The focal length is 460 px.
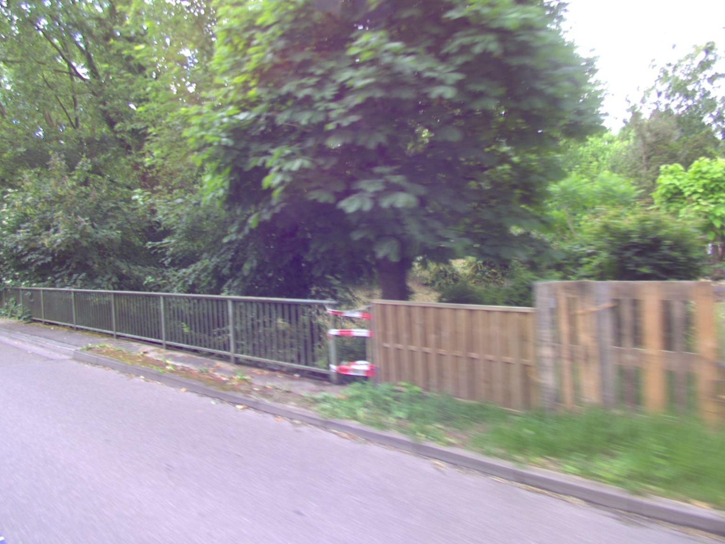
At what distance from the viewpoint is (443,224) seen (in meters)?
5.23

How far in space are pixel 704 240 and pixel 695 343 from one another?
3.71 meters

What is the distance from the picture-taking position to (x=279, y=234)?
30.9 ft

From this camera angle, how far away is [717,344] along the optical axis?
3.57m

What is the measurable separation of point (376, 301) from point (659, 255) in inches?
165

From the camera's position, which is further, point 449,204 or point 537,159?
point 537,159

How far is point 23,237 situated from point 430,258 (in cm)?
1416

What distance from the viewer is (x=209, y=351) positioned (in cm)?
1639

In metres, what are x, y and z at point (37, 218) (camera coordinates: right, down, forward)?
(-9.45, -1.51, 12.82)

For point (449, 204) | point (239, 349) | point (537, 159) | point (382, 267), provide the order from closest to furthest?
point (449, 204), point (537, 159), point (382, 267), point (239, 349)

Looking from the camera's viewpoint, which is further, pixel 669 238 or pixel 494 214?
pixel 669 238

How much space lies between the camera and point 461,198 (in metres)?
5.55

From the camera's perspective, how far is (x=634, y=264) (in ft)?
23.0

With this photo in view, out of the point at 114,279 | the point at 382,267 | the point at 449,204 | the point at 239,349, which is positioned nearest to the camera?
the point at 449,204

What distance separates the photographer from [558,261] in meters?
6.26

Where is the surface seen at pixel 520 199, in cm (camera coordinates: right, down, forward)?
(214, -96, 650)

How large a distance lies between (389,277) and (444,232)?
48.2 inches

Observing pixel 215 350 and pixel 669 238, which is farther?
pixel 215 350

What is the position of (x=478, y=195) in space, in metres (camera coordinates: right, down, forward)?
(1.39, -0.90, 5.72)

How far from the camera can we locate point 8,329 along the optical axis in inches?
455

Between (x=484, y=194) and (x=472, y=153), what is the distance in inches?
28.4

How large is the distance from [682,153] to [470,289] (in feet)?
66.4

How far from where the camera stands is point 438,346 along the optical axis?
16648 mm
